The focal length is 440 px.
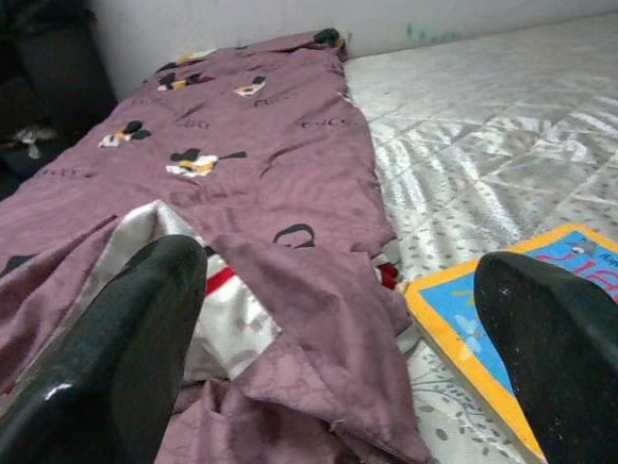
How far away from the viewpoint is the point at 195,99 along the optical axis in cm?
106.8

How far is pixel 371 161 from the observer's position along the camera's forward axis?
0.60 metres

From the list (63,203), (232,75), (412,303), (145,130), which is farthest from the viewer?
(232,75)

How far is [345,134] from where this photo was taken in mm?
683

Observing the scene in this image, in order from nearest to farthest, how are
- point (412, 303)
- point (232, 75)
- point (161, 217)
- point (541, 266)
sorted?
point (541, 266) → point (161, 217) → point (412, 303) → point (232, 75)

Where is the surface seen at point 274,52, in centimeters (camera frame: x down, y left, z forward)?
(-53.5, 10.3, 128.4)

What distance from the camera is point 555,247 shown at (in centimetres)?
37.5

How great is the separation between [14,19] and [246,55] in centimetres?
57.2

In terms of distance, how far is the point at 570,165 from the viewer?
509 millimetres

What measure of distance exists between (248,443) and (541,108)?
2.291ft

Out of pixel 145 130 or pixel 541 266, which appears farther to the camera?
pixel 145 130

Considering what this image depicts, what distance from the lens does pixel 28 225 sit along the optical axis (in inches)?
24.05

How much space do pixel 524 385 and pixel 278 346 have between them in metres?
0.15

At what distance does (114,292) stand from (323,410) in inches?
5.98

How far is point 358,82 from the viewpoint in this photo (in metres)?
1.08

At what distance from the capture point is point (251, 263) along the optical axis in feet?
0.86

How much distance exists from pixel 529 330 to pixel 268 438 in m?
0.17

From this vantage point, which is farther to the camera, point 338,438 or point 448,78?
point 448,78

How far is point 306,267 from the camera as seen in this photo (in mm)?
262

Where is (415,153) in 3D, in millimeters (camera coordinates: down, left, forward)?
(-114, -153, 622)

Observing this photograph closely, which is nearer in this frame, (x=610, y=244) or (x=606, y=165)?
(x=610, y=244)

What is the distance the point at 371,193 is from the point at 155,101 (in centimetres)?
84.6

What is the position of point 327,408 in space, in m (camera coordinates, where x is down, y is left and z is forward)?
(0.082, -0.008, 0.199)
